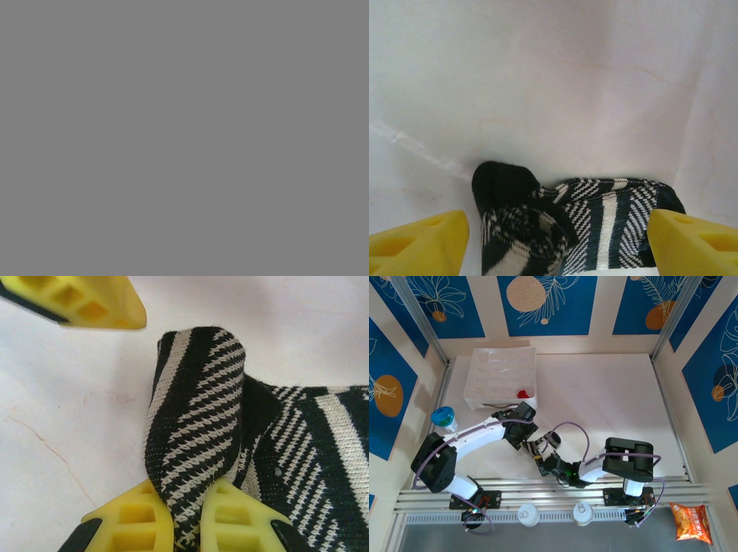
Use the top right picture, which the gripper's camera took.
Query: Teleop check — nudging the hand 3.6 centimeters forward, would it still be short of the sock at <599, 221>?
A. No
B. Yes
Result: B
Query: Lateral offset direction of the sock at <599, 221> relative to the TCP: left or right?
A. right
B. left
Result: A
